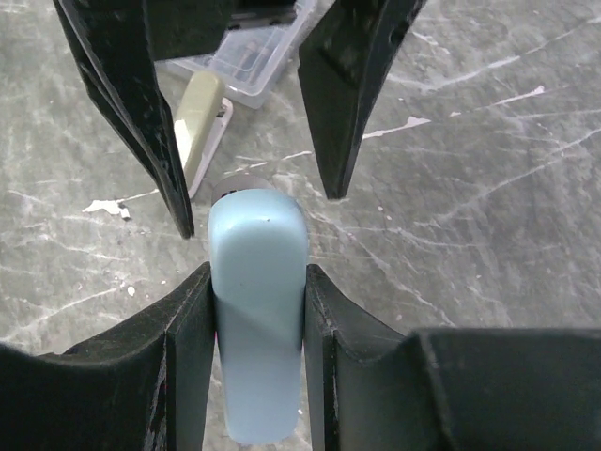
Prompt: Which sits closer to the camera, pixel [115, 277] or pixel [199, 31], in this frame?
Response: Pixel [199, 31]

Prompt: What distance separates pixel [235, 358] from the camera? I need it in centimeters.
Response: 13.1 centimeters

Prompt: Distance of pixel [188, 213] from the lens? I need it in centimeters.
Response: 16.1 centimeters

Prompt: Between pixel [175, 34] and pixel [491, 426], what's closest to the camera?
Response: Pixel [491, 426]

